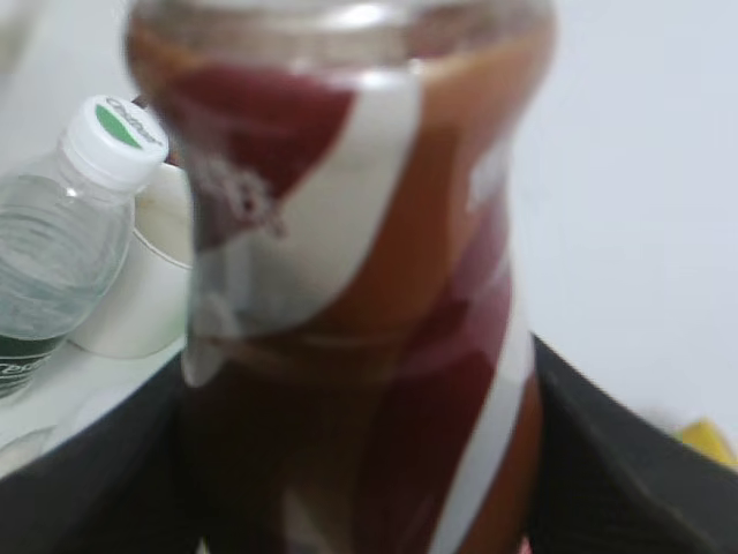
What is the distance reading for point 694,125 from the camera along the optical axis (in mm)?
319

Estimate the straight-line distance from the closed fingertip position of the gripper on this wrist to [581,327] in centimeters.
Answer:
24.1

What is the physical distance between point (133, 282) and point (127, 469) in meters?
0.262

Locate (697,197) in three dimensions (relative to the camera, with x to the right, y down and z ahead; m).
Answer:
(0.177, -0.031, 0.310)

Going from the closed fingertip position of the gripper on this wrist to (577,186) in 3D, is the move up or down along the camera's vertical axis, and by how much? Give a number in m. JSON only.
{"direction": "up", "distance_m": 0.067}

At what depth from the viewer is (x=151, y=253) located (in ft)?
1.016

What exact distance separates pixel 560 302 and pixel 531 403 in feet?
0.829

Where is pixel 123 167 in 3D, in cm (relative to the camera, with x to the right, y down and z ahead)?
(-9.5, -3.4, 21.9)

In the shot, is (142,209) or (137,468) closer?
(137,468)

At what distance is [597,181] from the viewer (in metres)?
0.332

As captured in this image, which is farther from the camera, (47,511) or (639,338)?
(639,338)

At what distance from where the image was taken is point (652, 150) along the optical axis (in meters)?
0.323

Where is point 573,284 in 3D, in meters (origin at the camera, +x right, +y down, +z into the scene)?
(0.119, 0.017, 0.333)

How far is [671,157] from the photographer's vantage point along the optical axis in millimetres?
319

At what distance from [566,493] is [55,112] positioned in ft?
1.418

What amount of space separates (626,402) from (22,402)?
1.033 ft

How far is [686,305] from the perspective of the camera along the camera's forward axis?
0.988 ft

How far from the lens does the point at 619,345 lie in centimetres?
31.6

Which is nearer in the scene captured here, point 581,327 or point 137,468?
point 137,468

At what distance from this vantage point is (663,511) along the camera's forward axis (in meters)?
0.061

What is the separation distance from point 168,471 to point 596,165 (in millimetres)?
308

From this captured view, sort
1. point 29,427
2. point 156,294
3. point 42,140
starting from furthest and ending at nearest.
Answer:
point 42,140 → point 156,294 → point 29,427

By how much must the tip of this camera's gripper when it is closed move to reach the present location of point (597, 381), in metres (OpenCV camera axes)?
(0.129, 0.045, 0.200)

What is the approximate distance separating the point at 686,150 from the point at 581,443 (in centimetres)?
29.2

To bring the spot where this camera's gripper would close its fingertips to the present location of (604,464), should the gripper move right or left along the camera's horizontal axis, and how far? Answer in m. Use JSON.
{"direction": "right", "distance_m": 0.031}

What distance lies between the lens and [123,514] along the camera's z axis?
70mm

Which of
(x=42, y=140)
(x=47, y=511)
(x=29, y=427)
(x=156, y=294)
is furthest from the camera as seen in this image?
(x=42, y=140)
